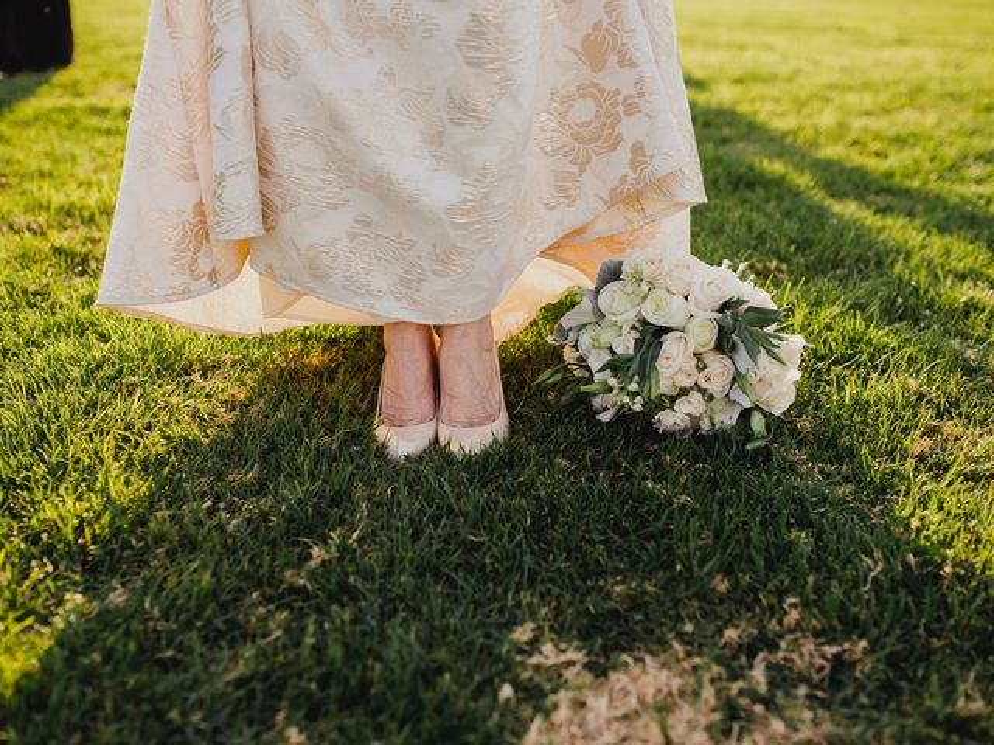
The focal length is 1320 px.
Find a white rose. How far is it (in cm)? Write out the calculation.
Position in the image: (774, 385)
Endpoints: (763, 351), (781, 413)
Span in the image = √((781 − 763)² + (413 − 351)²) = 65 px
Actual span ≈ 7.3 cm
Depth = focal length × actual span ÷ span in the image = 1320 × 7.3 ÷ 65 = 148.2 cm
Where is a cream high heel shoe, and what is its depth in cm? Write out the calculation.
Position in the image: (479, 432)
Endpoints: (449, 449), (507, 405)
Span in the image = √((507 − 449)² + (449 − 405)²) = 73 px
Actual span ≈ 8.3 cm
Depth = focal length × actual span ÷ span in the image = 1320 × 8.3 ÷ 73 = 150.1 cm
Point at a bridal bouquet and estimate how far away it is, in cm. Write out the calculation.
Position in the image: (679, 348)
Endpoints: (555, 329), (797, 367)
Span in the image = √((797 − 555)² + (367 − 329)²) = 245 px
Actual span ≈ 27.7 cm
Depth = focal length × actual span ÷ span in the image = 1320 × 27.7 ÷ 245 = 149.2 cm
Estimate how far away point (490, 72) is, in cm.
137.5
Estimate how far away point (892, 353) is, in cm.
170.8
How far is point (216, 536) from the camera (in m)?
1.35
